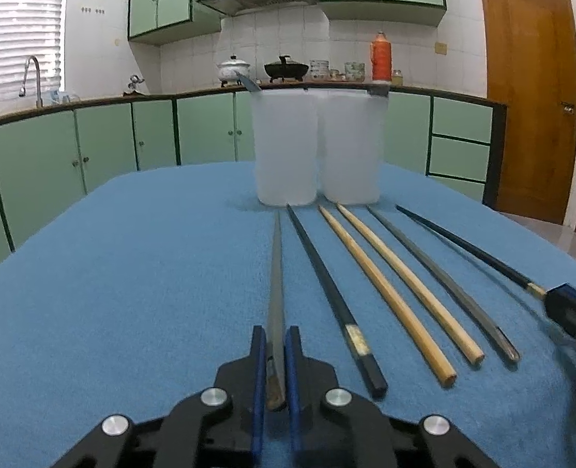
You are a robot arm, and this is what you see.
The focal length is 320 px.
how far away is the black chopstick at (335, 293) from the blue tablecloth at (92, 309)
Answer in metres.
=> I get 0.146 metres.
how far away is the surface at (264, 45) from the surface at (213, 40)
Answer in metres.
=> I get 0.475 metres.
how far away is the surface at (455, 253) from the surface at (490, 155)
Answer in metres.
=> I get 1.750 metres.
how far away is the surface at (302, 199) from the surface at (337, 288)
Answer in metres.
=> I get 0.177 metres.
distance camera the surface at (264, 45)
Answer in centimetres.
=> It's roughly 220.6 centimetres from the lens.
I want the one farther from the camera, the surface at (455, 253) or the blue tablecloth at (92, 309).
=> The surface at (455, 253) is further away.
